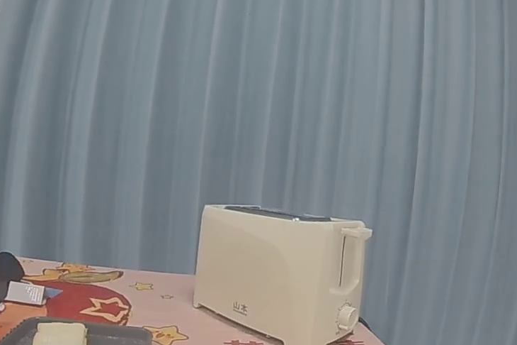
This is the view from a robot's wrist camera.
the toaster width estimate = 154 millimeters.
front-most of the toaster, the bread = The bread.
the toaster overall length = 235 millimeters.
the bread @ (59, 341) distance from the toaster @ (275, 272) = 251 millimeters.
